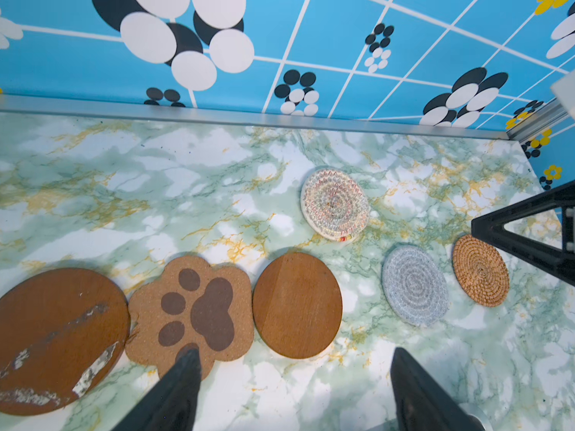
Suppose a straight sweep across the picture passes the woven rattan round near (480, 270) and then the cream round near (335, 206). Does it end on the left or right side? Left
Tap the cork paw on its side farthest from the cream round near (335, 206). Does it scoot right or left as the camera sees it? Right
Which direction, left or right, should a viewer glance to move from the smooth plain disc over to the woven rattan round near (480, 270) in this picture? Right
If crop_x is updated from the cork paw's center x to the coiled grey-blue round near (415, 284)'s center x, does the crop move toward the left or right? Right
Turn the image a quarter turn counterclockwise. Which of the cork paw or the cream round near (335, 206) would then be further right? The cork paw
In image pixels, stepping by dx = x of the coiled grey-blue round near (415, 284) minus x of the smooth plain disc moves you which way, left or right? Right
